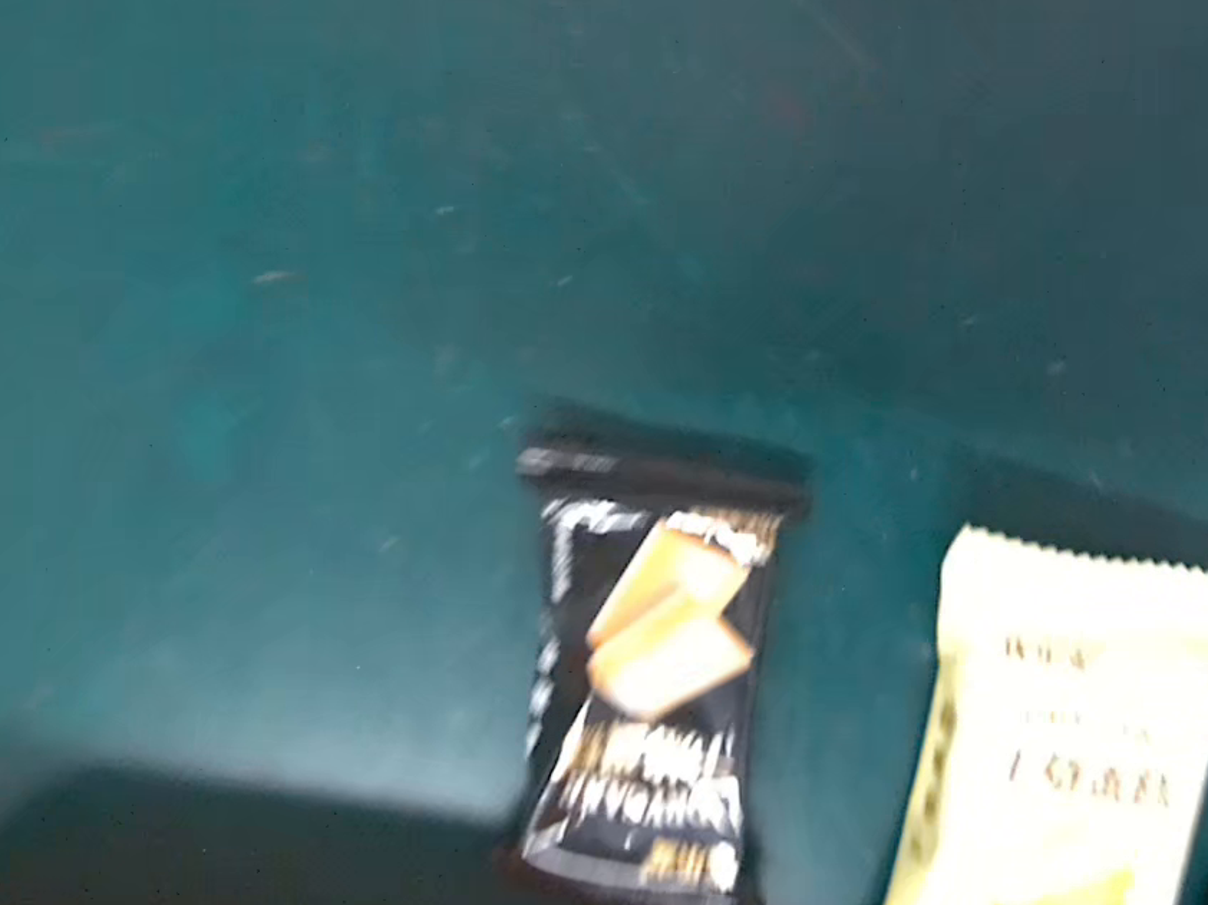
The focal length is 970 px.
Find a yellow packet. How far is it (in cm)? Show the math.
Position in the image: (1070, 788)
Edges: (921, 739), (1202, 817)
Span in pixels = sqrt((1202 - 921)^2 + (817 - 739)^2) = 292 px
True span ≈ 5.1 cm
Depth = focal length * true span / span in pixels = 970 * 5.1 / 292 = 16.9 cm
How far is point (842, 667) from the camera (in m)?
0.192
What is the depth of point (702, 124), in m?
0.190
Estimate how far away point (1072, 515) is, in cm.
18.7
